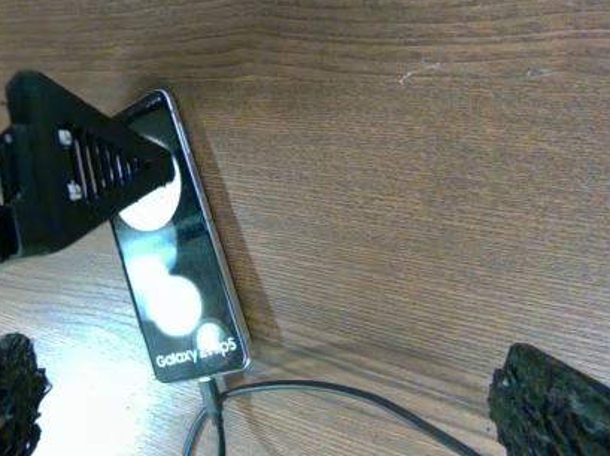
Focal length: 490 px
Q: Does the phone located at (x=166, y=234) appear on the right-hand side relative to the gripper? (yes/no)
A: No
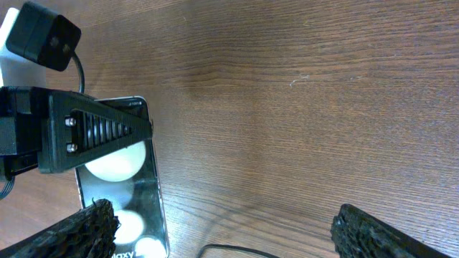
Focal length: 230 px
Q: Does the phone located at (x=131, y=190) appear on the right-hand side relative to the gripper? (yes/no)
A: No
